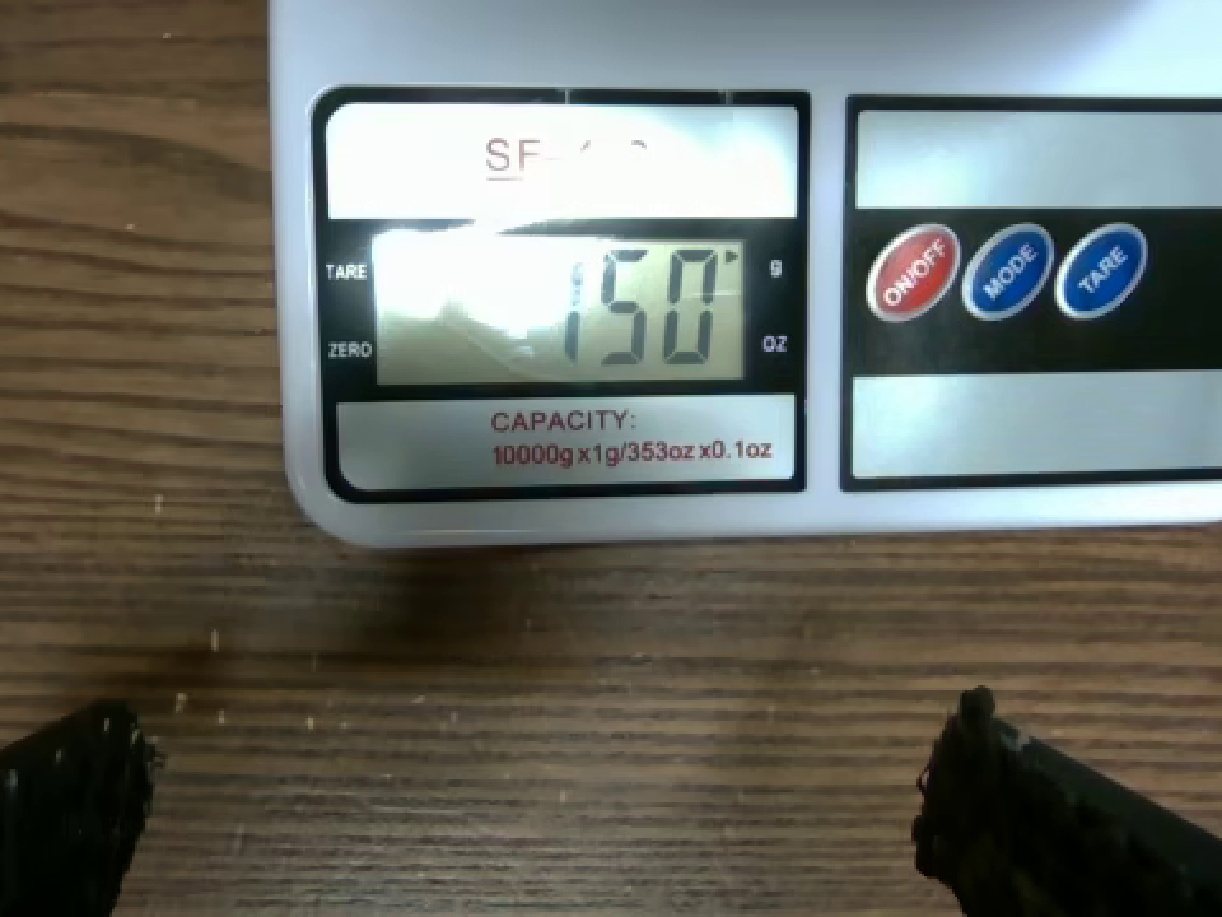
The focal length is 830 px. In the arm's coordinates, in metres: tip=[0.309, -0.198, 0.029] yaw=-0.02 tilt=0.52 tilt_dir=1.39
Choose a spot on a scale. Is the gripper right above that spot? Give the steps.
Scale: pixel (757, 268)
Going straight down, the gripper lands at: (526, 686)
Offset right in the picture ≈ 0.031 m
Offset up in the picture ≈ 0.062 m
Picture right, in the arm's axes = (cos(yaw), sin(yaw)) = (cos(-0.02), sin(-0.02)) = (1.000, -0.020)
Picture up, in the arm's axes = (-sin(yaw), cos(yaw)) = (0.020, 1.000)
Move = offset right × picture right + offset up × picture up = 0.031 × (1.000, -0.020) + 0.062 × (0.020, 1.000) = (0.032, 0.061) m
Target = tip + move = (0.309, -0.198) + (0.032, 0.061) = (0.341, -0.137) m
Distance to move = √(0.032² + 0.061²) = 0.069 m
Lined up (within 0.02 m)? 0.069 ≥ 0.02, so no
